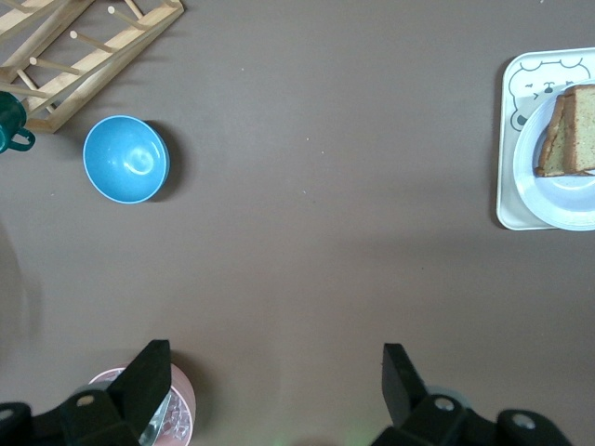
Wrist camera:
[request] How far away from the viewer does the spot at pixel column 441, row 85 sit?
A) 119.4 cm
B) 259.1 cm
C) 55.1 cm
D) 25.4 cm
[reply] C)
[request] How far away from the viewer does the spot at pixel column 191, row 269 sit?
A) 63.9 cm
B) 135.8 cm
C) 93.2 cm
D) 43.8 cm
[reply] A)
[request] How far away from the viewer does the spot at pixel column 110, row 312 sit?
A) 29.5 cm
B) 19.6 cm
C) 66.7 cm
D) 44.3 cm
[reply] C)
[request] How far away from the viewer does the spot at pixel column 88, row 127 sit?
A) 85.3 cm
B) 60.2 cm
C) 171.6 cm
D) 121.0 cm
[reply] B)
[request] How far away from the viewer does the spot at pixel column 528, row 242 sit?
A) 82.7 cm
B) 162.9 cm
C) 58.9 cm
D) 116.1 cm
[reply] C)
